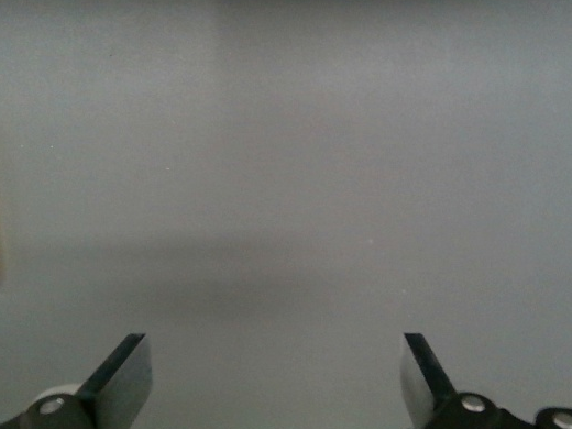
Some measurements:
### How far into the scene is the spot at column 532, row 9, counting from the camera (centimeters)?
approximately 50 centimetres

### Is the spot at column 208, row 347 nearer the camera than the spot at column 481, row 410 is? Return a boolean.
false

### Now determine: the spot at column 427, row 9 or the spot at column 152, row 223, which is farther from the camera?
the spot at column 152, row 223

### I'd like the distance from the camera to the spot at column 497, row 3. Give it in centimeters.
approximately 51 centimetres

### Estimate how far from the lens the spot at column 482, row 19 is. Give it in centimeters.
approximately 51 centimetres

